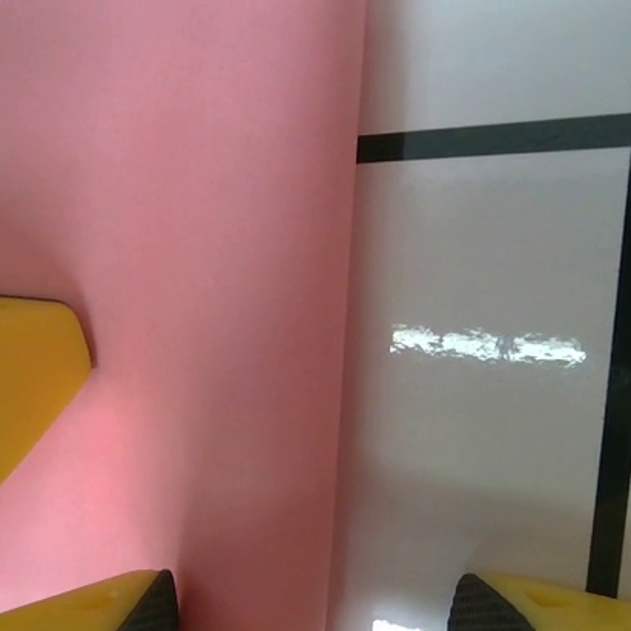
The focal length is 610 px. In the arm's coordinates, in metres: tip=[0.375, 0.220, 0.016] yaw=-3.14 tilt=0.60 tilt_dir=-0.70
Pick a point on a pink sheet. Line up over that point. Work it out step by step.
Pink sheet: pixel (137, 161)
Where the gripper would land: (340, 583)
Gap right in the picture: about -0.028 m
Gap up in the picture: about 0.068 m
Picture right, in the arm's axes = (cos(yaw), sin(yaw)) = (cos(-3.14), sin(-3.14)) = (-1.000, -0.002)
Picture up, in the arm's axes = (-sin(yaw), cos(yaw)) = (0.002, -1.000)
Move = gap right * picture right + gap up * picture up = -0.028 * (-1.000, -0.002) + 0.068 * (0.002, -1.000) = (0.028, -0.068) m
New position = tip + move = (0.375, 0.220) + (0.028, -0.068) = (0.403, 0.152) m
Distance to move = sqrt(0.028^2 + (-0.068)^2) = 0.074 m
Lined up before the move (within 0.02 m)? 0.074 >= 0.02, so no
